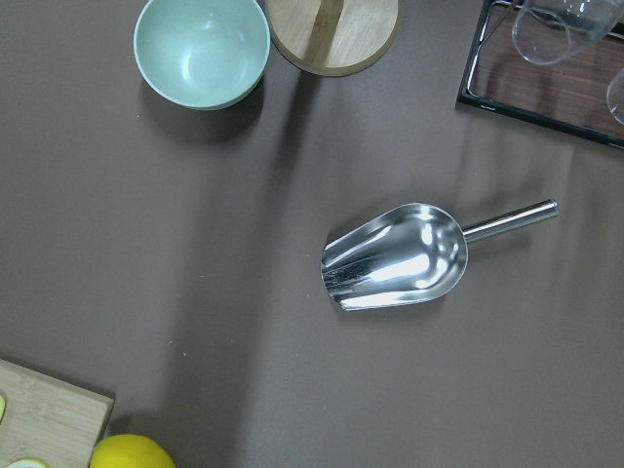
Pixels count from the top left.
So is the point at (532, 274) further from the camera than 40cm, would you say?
yes
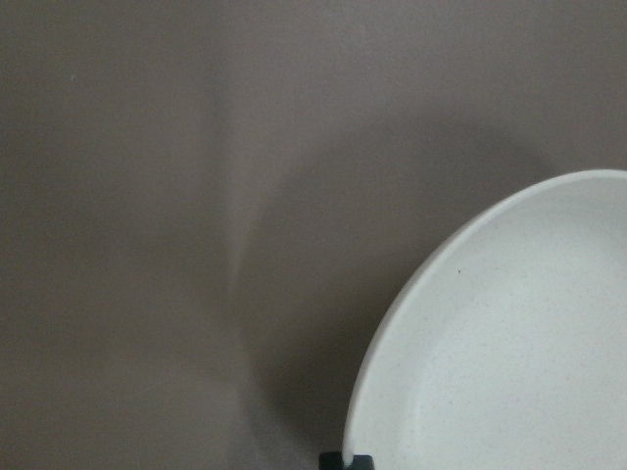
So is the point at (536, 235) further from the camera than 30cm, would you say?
no
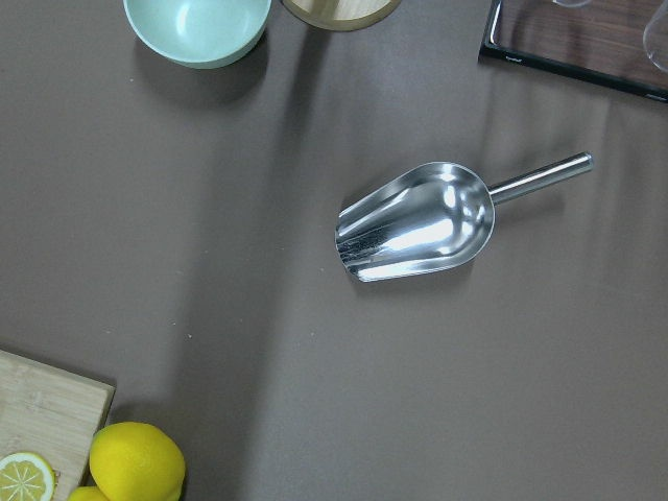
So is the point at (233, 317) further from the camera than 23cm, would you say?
yes
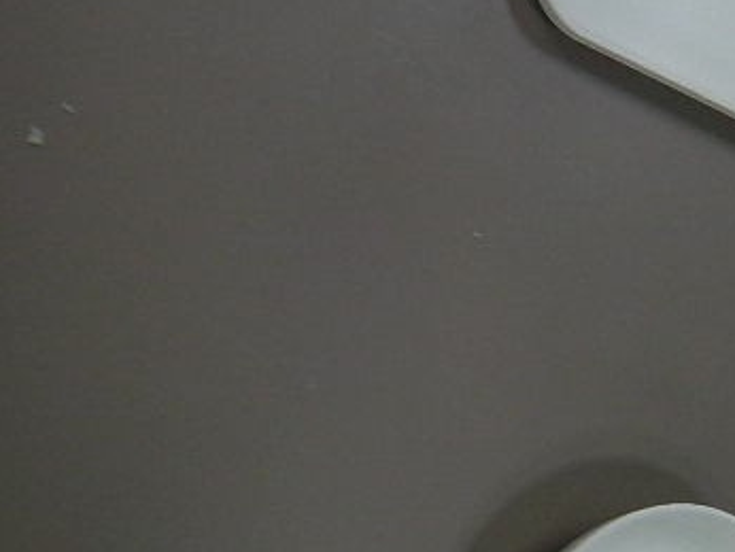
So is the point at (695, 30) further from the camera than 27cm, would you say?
yes
